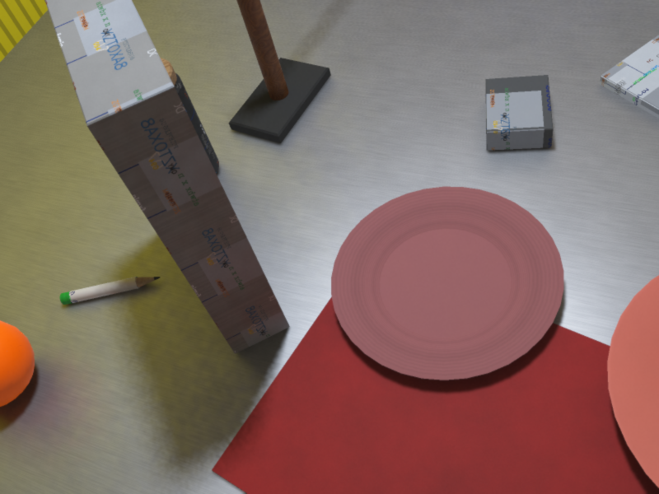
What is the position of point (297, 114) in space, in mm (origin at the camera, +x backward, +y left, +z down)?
(-814, 37, -154)

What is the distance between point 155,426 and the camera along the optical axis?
24.49 inches

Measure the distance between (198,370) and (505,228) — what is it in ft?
1.038

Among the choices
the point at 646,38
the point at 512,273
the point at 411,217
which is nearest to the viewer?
the point at 512,273

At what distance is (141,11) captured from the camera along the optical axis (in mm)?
1024

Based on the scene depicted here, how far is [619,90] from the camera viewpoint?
29.22 inches

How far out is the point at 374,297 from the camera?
0.646 meters

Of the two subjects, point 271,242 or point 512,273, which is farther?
point 271,242

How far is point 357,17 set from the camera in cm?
91.5

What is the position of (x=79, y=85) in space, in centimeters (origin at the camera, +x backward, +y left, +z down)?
(-44.0, 15.8, -10.2)

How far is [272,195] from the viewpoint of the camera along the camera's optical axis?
0.759 metres

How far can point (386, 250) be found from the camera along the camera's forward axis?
0.675m

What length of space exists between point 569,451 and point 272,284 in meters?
0.310

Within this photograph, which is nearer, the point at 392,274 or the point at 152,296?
the point at 392,274

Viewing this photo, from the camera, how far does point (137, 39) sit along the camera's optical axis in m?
0.457

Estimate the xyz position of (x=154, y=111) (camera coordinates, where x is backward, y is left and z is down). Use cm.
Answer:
(-42.8, 10.7, -8.3)

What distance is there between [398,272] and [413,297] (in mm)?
32

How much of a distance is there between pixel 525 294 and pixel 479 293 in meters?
0.041

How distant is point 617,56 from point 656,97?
8.8 centimetres

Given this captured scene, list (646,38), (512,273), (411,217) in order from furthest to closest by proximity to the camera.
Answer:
(646,38), (411,217), (512,273)

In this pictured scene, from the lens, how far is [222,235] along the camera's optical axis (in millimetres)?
530

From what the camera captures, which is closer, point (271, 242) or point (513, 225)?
point (513, 225)

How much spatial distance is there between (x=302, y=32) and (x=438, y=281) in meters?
0.439
